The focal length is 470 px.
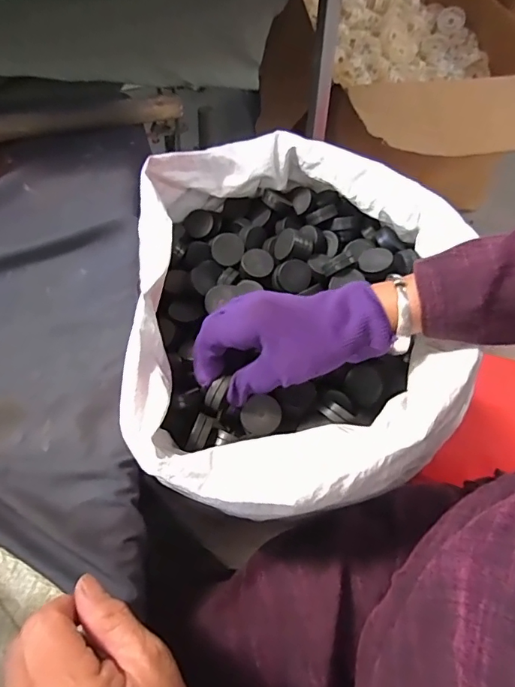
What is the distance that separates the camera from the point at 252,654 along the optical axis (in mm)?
333

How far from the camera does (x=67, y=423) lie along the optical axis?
341 millimetres

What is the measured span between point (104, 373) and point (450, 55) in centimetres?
127.9

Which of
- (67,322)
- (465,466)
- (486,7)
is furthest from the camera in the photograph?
(486,7)

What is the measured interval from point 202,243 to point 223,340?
0.602 feet

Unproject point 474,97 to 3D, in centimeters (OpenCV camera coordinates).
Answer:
(39.4, -45.0, 87.3)

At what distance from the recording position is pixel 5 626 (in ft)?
0.865

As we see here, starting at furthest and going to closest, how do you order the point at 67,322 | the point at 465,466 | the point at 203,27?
1. the point at 465,466
2. the point at 203,27
3. the point at 67,322

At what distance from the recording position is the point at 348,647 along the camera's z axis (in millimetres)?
367

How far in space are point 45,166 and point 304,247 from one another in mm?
311

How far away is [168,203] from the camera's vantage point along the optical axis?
0.496 m

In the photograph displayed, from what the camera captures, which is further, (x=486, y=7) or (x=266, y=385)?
(x=486, y=7)

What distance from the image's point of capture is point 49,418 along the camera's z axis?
0.342 metres

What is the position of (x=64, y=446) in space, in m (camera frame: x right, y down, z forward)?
(-0.137, 0.073, 0.330)

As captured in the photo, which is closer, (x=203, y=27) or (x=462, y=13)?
(x=203, y=27)

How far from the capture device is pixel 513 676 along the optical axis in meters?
0.199

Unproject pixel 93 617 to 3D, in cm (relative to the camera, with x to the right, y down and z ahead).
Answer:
(-8.5, 14.1, 24.1)

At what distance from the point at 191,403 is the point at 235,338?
83mm

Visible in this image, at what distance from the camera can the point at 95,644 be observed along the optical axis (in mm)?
233

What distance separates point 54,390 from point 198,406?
114mm

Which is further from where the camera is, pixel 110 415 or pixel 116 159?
pixel 116 159

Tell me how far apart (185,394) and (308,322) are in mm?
127

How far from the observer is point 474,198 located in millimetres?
1242
